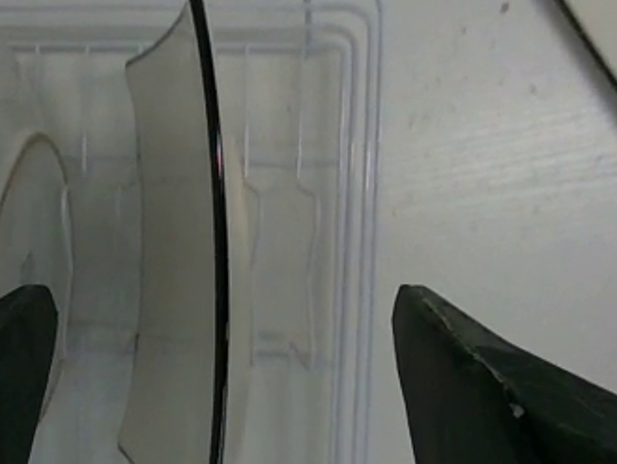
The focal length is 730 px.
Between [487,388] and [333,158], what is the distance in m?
0.324

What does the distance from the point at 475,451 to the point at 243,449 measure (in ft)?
1.147

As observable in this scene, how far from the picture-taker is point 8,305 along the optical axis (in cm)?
12.4

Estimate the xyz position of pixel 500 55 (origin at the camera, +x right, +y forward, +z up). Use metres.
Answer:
(0.103, 0.402, 0.096)

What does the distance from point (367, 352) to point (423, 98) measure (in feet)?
0.477

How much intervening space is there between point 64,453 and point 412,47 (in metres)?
0.314

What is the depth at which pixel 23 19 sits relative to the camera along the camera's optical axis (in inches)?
16.35

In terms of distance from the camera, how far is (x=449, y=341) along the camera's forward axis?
11.0cm

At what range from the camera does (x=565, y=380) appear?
0.309 ft

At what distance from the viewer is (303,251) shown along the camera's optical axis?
417mm

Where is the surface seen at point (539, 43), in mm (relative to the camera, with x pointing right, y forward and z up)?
(123, 400, 101)

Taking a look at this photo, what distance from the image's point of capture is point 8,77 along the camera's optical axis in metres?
0.288

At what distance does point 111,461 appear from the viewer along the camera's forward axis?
1.422 ft

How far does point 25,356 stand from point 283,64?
0.307 metres

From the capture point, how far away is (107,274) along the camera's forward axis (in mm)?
424

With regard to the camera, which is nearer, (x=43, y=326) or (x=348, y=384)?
(x=43, y=326)

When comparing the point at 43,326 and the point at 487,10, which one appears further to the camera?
the point at 487,10

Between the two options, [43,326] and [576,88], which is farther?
[576,88]

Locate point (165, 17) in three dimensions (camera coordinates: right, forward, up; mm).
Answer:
(-82, 411, 122)

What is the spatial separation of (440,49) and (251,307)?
0.177 meters

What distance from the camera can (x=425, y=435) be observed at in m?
0.126
